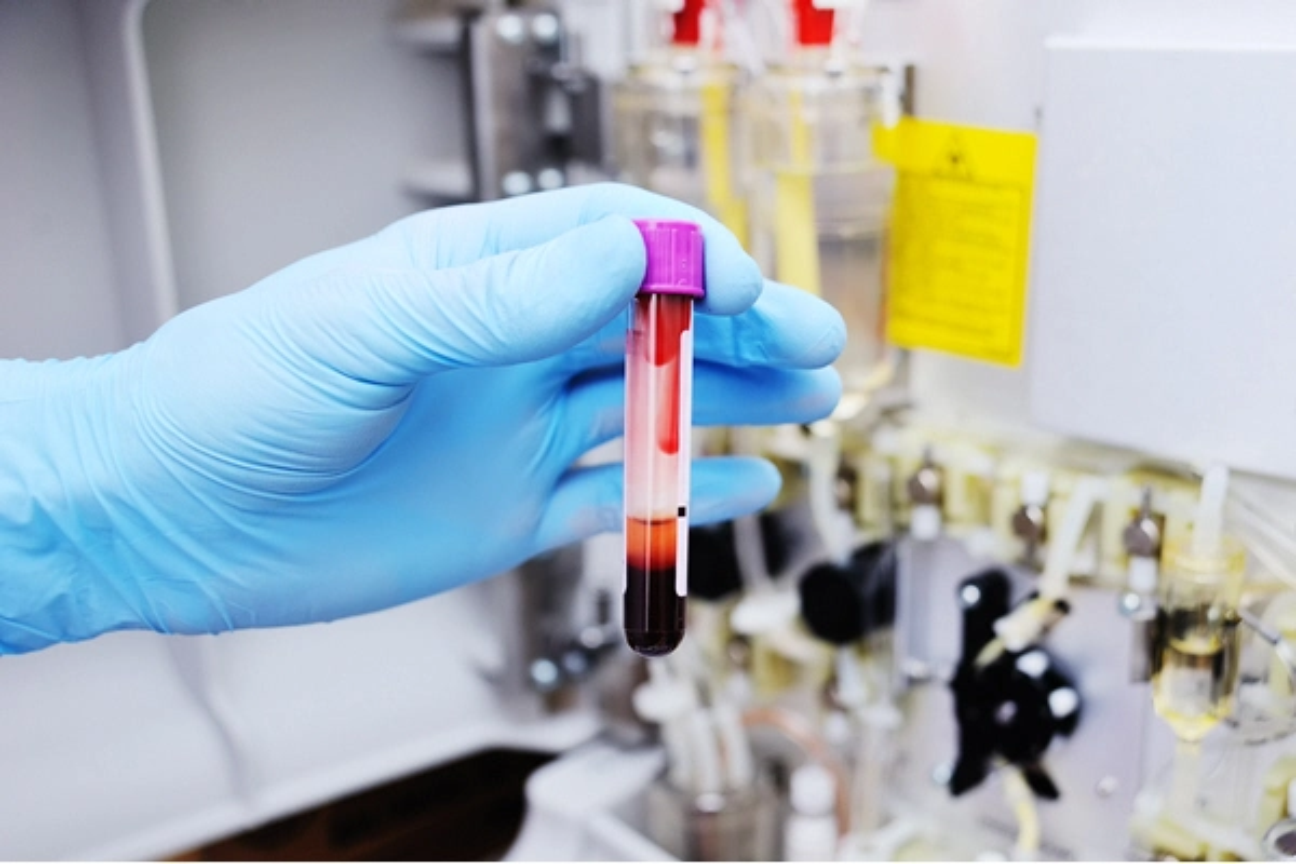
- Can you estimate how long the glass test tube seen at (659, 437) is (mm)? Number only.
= 88
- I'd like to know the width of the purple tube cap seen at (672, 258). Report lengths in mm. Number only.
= 12
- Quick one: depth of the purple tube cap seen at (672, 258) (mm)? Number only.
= 381
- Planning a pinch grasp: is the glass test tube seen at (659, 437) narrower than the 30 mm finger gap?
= yes
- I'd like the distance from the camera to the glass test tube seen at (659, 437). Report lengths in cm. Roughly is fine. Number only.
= 39
